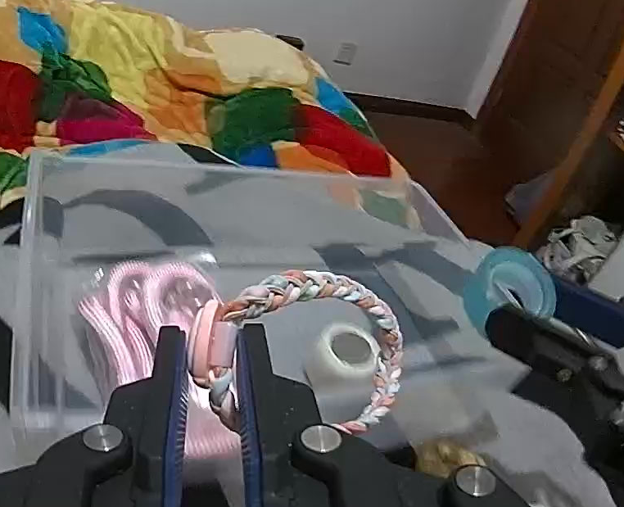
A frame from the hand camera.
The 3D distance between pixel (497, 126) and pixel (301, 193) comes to 92 in.
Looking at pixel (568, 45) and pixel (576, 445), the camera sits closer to pixel (576, 445).
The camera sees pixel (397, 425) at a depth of 9 in.
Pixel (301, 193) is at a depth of 12 in.
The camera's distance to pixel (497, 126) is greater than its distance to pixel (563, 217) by 32 in.
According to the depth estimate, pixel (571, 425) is 12 in from the camera.
